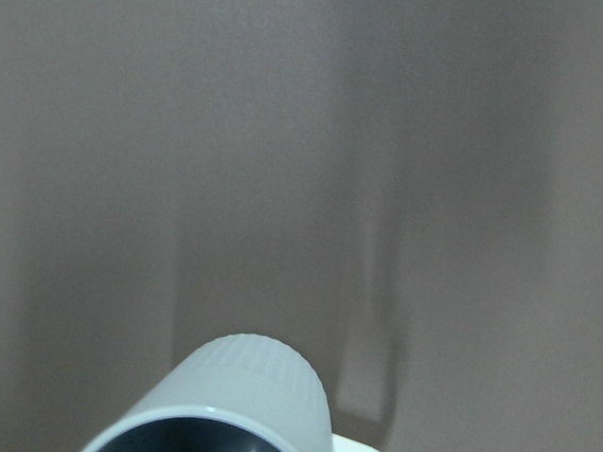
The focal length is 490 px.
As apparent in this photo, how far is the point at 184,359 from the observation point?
217 millimetres

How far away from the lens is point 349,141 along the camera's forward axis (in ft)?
0.75

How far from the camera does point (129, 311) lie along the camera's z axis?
0.767ft

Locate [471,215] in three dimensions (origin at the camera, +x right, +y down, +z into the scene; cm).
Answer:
(7.8, -0.5, 22.7)

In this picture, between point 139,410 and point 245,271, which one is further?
point 245,271

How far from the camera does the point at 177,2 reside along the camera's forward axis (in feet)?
0.75

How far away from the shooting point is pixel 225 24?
22.8 centimetres

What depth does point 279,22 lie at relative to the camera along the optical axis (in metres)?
0.23

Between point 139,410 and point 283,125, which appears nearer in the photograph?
point 139,410

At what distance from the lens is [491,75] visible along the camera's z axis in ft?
0.74

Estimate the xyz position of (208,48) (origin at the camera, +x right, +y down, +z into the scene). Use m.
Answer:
(-0.043, -0.083, 0.229)

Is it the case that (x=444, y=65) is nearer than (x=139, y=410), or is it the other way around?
(x=139, y=410)

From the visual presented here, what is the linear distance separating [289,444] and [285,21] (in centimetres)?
17.9

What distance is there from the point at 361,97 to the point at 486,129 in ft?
0.19

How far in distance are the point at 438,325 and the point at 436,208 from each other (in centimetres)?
5.5

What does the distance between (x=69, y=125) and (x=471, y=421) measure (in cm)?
23.6

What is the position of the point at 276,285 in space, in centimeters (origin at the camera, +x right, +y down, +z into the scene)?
(-1.2, 2.8, 23.1)

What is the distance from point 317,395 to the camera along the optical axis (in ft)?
0.68

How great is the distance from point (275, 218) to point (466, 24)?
125 mm

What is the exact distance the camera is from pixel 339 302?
0.23 meters

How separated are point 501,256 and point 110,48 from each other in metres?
0.21
